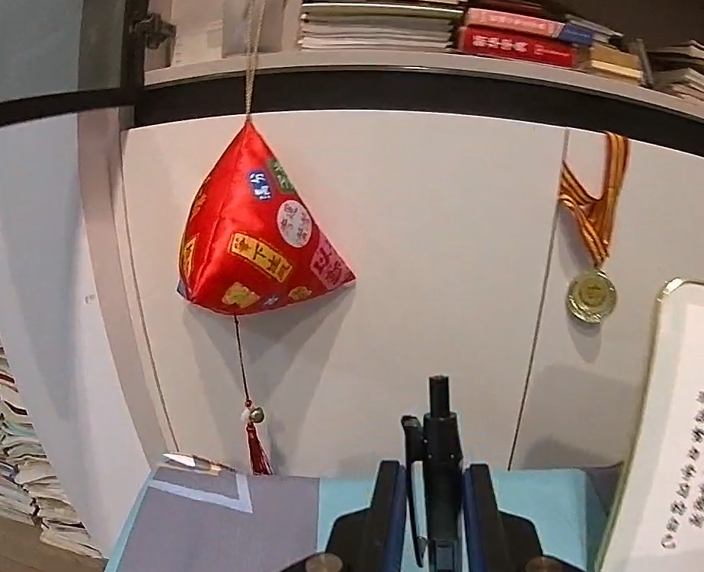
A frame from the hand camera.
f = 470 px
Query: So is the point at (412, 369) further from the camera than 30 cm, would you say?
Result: Yes
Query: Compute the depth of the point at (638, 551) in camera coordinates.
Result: Around 24.3 cm
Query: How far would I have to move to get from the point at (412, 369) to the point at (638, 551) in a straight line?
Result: Around 36.9 cm
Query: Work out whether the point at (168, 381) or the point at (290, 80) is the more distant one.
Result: The point at (168, 381)
